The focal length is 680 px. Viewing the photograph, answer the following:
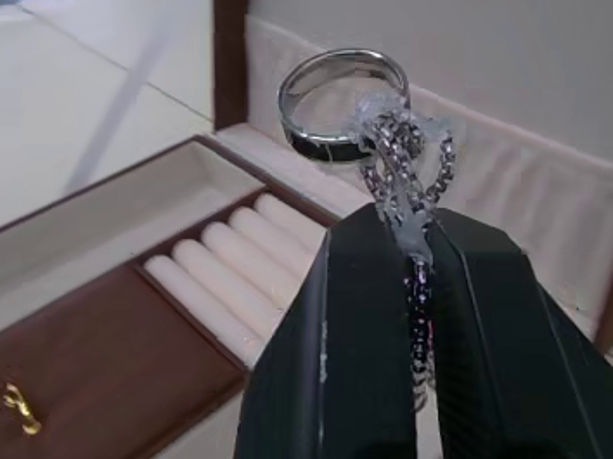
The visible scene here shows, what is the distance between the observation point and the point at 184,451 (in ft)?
0.704

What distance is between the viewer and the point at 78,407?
227 millimetres

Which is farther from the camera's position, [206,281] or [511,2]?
[206,281]

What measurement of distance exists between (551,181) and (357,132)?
160mm

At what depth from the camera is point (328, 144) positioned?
101mm

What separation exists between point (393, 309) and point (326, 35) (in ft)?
0.844

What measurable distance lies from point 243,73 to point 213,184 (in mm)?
61

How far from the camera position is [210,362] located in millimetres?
237

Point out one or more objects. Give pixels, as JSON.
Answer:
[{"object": "ring", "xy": [341, 90]}, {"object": "silver chain", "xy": [409, 163]}]

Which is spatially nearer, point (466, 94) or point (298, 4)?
point (466, 94)

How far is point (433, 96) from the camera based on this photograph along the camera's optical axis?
0.269 meters

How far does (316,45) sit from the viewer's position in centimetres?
31.5

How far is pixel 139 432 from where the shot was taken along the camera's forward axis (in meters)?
0.217

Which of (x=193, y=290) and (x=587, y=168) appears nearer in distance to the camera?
(x=587, y=168)

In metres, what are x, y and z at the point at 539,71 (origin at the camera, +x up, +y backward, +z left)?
(0.055, -0.229, -0.082)

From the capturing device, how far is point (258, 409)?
68 mm

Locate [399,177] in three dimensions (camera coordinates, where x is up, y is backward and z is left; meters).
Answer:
(0.007, -0.095, -0.013)

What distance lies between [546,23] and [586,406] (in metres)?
0.188
